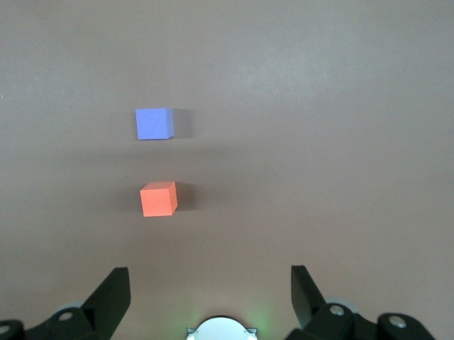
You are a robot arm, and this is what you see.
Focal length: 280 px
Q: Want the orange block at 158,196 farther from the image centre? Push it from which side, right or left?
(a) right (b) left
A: (a) right
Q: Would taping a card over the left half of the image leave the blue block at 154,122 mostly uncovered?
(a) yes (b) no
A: (b) no
